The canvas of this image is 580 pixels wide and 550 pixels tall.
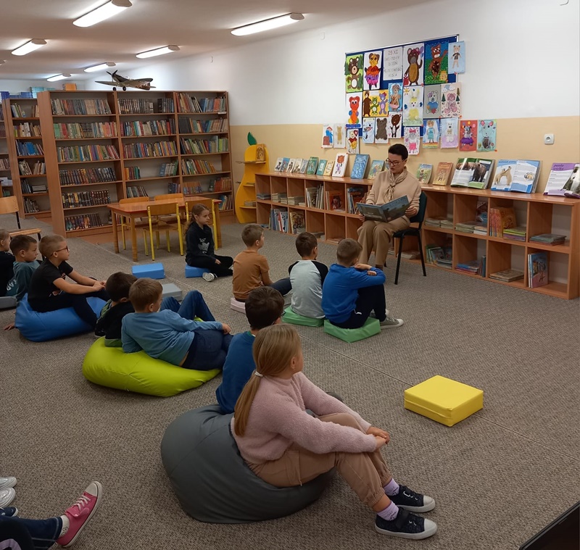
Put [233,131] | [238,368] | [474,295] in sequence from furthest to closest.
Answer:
[233,131], [474,295], [238,368]

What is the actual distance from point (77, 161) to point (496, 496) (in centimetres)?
790

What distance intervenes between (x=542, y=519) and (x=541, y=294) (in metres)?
3.32

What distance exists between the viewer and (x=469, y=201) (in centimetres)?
605

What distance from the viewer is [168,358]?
349cm

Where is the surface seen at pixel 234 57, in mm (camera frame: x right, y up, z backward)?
(-925, 3628, -9641)

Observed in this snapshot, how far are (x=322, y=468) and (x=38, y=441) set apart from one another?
1662mm

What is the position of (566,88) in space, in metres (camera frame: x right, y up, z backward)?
(2.47, 1.67, -5.16)

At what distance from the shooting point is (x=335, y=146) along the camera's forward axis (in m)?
7.87

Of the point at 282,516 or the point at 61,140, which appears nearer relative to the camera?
the point at 282,516

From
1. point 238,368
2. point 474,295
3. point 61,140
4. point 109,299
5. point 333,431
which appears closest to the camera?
point 333,431

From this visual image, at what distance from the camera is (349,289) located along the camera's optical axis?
13.6 feet

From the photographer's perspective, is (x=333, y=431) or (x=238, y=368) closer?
(x=333, y=431)

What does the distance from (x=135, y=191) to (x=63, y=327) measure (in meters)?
5.27

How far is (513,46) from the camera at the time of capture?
552 centimetres

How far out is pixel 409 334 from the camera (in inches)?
171

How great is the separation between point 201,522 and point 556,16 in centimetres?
510

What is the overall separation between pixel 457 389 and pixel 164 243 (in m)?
5.76

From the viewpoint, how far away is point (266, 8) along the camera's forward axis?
6590mm

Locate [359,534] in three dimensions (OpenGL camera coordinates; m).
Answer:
(0.27, -1.01, -2.25)

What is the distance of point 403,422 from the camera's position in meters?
3.07

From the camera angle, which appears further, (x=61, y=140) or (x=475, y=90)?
(x=61, y=140)

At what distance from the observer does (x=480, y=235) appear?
5750 millimetres
